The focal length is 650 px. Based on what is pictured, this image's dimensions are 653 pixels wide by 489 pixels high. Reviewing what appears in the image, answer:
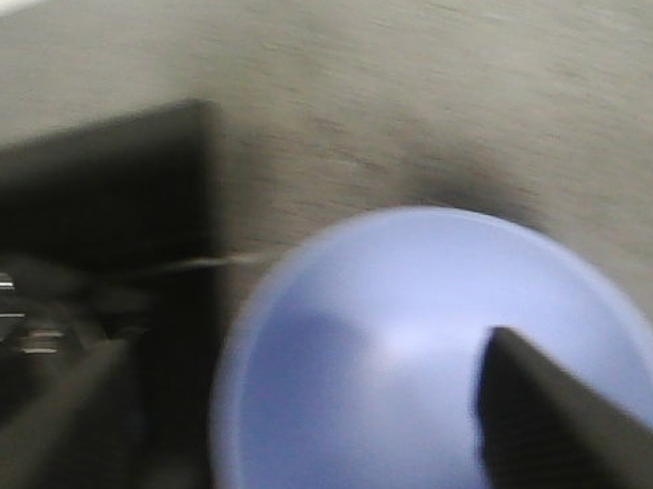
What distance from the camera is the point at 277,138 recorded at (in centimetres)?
34.5

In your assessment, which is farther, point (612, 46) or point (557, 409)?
point (612, 46)

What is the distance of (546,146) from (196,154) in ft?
0.589

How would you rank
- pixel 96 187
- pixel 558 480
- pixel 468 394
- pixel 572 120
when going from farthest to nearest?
pixel 96 187
pixel 572 120
pixel 468 394
pixel 558 480

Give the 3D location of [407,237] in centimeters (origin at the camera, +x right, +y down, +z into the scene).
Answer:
(3.1, -0.3, 24.9)

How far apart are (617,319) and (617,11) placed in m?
0.172

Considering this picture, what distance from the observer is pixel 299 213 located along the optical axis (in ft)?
1.080

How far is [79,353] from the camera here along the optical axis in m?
0.330

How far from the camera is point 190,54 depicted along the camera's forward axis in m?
0.377

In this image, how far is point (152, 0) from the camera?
0.395 metres

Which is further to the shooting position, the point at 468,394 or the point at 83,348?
the point at 83,348

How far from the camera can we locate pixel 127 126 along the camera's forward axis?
373mm

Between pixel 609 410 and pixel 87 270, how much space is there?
0.317 metres

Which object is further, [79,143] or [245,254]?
[79,143]

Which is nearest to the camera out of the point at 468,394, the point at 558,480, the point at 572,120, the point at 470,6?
the point at 558,480

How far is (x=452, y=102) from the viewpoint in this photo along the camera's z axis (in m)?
0.319

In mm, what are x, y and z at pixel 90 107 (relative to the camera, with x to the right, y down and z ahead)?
(-143, -83, 389)

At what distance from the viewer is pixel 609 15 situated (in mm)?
306

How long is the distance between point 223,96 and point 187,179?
5.2cm

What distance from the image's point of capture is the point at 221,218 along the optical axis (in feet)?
1.125

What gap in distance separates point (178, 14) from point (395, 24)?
0.448 feet

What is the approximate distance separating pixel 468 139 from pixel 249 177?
0.375 ft

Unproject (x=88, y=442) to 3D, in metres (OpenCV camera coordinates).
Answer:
(-0.030, 0.025, 0.084)
